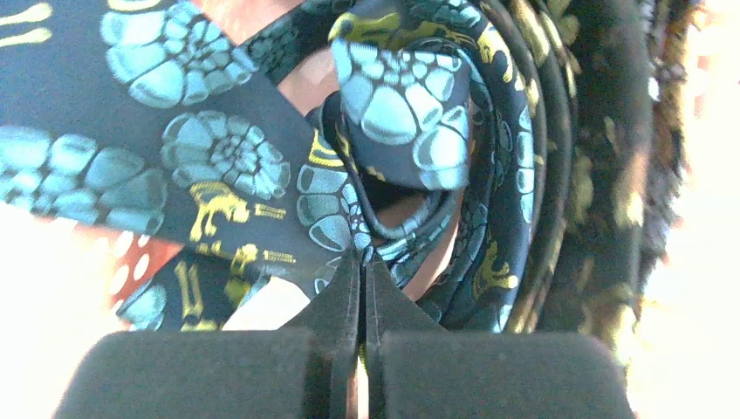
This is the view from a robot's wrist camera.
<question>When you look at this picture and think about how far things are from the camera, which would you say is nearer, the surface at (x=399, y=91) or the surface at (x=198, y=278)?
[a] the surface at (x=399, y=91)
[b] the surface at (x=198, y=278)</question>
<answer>[a]</answer>
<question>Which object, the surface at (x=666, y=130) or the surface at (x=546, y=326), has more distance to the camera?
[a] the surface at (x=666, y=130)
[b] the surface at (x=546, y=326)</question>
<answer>[b]</answer>
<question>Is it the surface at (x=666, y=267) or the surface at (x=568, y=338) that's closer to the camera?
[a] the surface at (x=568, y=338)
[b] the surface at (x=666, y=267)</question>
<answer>[a]</answer>
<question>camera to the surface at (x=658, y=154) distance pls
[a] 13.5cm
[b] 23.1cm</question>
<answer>[a]</answer>
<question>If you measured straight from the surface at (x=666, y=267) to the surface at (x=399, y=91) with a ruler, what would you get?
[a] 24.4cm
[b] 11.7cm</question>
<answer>[b]</answer>
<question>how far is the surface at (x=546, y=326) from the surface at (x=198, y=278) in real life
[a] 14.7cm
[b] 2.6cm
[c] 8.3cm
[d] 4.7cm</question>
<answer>[a]</answer>
